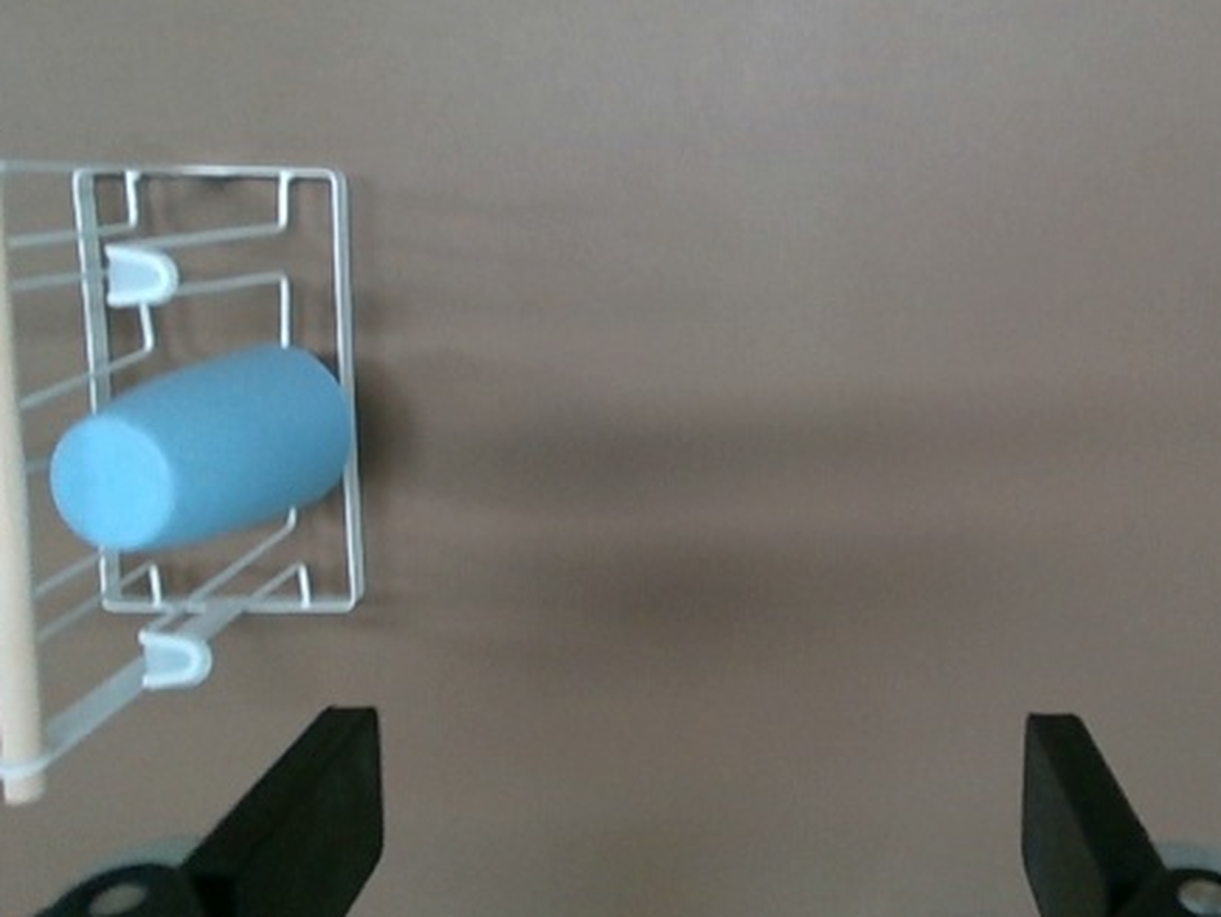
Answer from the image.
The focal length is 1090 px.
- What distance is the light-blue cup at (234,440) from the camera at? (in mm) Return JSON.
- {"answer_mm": 443}
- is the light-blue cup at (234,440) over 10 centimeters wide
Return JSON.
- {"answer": false}
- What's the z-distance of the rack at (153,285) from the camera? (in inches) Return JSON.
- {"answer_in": 15.7}
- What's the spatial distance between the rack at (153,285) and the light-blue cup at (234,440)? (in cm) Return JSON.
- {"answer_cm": 7.7}
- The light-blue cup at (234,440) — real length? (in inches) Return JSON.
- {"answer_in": 5.2}
